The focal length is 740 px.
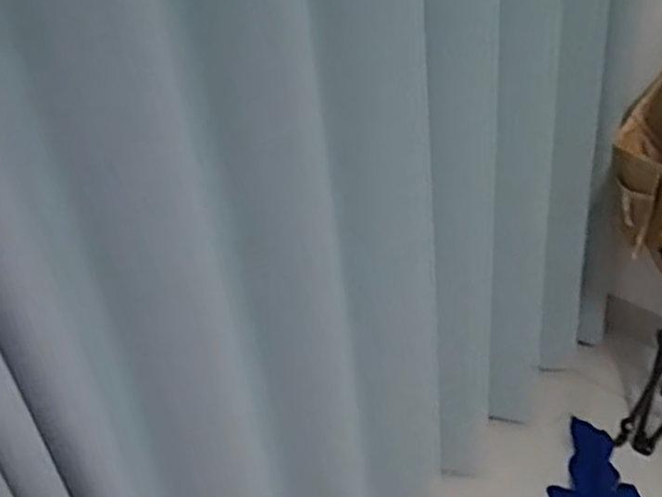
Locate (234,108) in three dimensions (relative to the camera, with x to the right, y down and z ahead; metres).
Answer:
(-0.106, -0.156, 0.820)

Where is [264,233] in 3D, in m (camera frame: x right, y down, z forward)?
(-0.089, -0.022, 1.013)

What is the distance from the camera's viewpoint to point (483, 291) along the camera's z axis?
4.136ft

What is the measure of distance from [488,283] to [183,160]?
607 mm

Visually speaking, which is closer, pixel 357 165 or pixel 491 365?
pixel 357 165

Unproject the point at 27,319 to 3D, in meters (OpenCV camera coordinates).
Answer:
(-0.369, 0.084, 0.949)

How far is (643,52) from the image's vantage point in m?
1.31

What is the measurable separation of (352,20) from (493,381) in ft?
2.79

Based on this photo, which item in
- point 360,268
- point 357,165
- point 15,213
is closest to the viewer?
point 15,213

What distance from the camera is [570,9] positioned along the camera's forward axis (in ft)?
3.72

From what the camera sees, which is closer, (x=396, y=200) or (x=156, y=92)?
(x=156, y=92)

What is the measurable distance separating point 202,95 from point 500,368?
2.830ft

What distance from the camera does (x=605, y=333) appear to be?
164.0 cm

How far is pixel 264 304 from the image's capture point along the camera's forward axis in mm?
1101

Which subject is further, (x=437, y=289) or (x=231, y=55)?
(x=437, y=289)

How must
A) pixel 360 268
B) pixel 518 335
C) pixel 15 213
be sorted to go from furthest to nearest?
1. pixel 518 335
2. pixel 360 268
3. pixel 15 213

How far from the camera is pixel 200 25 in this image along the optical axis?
70.7 centimetres

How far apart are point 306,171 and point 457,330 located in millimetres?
483

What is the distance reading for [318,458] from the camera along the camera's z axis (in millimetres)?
1272

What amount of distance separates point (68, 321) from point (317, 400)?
421 mm

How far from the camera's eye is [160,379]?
1.11 meters

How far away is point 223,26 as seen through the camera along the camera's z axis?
723 millimetres

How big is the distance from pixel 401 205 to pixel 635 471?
2.627 feet
